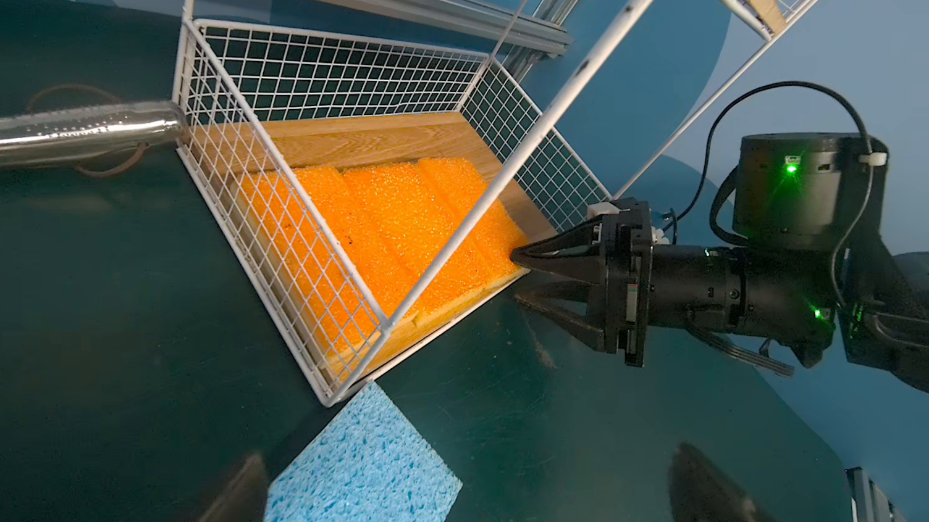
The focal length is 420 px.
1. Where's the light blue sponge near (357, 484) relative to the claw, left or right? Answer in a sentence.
To reach the light blue sponge near (357, 484), the hand has to go left.
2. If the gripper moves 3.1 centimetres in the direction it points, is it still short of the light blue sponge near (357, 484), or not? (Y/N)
Y
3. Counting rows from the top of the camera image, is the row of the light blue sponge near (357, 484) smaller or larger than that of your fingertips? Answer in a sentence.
The row number is larger for the light blue sponge near (357, 484).
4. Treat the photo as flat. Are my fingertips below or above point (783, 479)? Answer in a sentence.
In the photo, the fingertips are above point (783, 479).
